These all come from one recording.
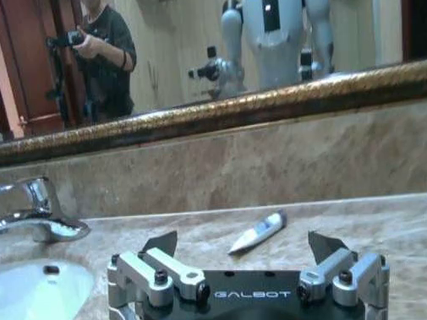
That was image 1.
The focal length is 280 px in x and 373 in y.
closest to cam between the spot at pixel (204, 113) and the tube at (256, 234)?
tube at (256, 234)

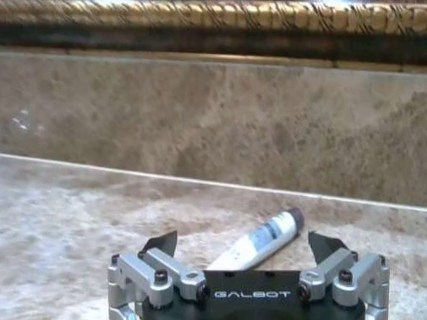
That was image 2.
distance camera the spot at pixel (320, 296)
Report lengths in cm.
11.6

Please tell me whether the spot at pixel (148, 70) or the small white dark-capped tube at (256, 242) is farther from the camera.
spot at pixel (148, 70)

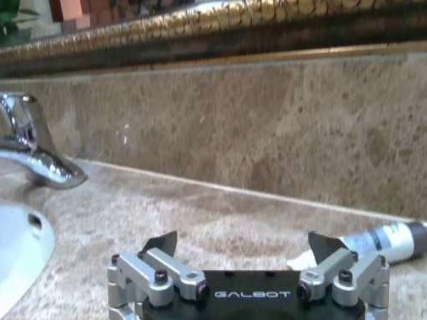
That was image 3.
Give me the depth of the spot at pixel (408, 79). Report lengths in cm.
23.7

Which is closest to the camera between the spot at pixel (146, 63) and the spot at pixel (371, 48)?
spot at pixel (371, 48)

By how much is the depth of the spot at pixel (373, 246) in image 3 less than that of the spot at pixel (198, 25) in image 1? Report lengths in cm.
276.3

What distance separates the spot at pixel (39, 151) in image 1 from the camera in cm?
72.2

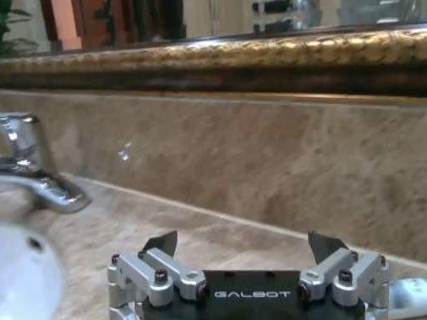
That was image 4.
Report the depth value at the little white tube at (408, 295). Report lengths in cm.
22.2

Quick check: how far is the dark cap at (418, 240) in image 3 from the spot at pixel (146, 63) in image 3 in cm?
36.4

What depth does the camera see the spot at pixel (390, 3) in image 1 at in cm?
158.9

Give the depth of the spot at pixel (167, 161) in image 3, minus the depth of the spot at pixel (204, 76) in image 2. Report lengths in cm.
8.3

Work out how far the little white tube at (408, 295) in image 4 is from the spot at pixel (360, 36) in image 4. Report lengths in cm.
17.6

